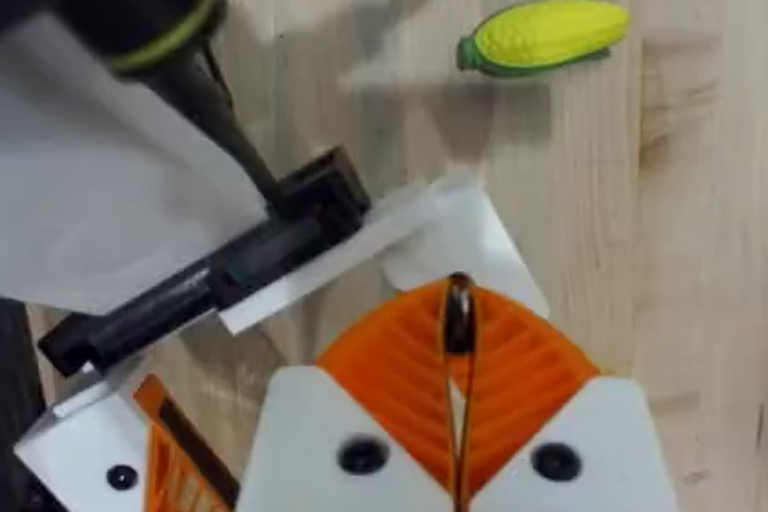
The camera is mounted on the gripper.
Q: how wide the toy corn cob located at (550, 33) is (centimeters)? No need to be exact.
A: Approximately 3 cm
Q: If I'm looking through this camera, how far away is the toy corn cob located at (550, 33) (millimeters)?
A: Approximately 341 mm
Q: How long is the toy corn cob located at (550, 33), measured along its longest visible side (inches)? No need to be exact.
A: Approximately 4 in
